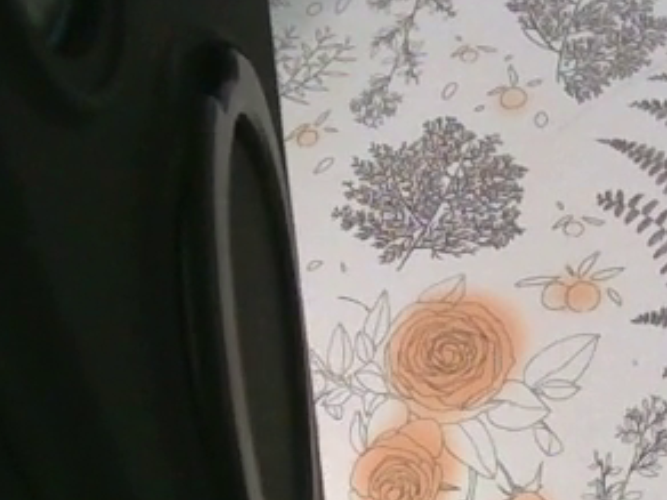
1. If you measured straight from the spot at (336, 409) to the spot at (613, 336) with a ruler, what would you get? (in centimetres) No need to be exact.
8 cm
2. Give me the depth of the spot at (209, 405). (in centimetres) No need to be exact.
6 cm
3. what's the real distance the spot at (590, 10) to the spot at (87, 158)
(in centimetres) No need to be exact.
33 cm
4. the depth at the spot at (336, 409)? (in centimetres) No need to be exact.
29 cm
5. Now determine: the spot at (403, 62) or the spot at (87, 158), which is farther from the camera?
The spot at (403, 62)
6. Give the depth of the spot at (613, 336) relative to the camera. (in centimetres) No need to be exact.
28 cm
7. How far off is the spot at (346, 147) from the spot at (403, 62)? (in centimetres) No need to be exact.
4 cm
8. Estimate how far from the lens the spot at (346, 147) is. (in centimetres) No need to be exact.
34 cm
